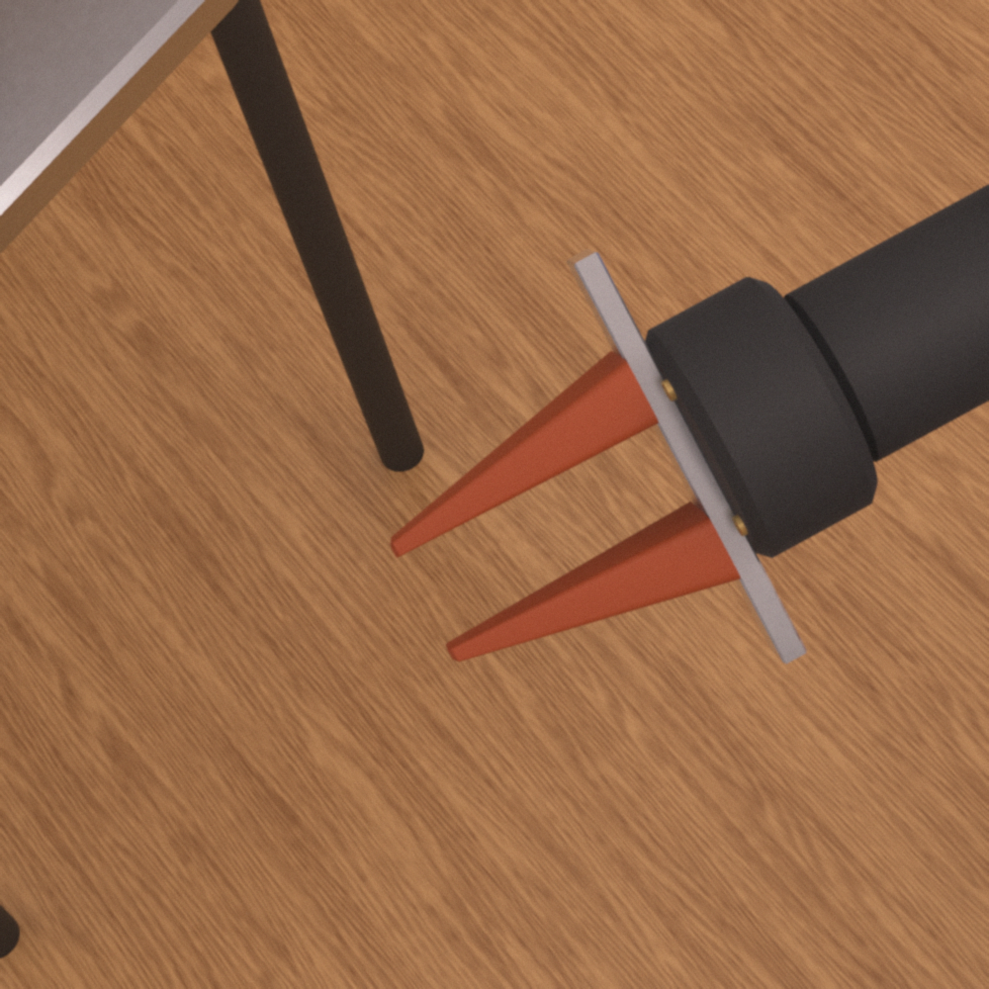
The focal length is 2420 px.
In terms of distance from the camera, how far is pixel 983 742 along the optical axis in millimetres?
1345

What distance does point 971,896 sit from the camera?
1.302 metres

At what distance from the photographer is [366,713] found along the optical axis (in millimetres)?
1418

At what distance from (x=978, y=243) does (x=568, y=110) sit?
3.673 feet

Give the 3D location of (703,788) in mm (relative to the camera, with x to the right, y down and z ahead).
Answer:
(118, 165, 1359)

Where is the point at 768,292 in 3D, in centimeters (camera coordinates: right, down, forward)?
(5.9, -4.4, 52.4)

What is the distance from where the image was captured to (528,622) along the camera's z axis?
535mm

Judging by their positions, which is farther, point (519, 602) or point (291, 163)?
point (291, 163)

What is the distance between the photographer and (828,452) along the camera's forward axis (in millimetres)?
514

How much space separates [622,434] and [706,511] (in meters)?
0.027

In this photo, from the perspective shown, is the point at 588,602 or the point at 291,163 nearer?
the point at 588,602

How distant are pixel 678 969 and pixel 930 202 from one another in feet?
1.731

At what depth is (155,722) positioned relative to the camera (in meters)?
1.438

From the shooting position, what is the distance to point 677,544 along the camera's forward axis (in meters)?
0.530

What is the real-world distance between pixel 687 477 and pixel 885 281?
0.060 meters

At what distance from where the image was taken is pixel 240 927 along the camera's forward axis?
136.3cm

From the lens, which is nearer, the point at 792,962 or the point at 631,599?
the point at 631,599

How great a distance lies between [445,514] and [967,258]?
12.6 cm

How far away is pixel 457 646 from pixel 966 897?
0.829 meters

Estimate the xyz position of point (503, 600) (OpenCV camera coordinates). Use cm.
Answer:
(0.6, 6.3, 144.1)

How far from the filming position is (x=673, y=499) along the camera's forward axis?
4.778ft
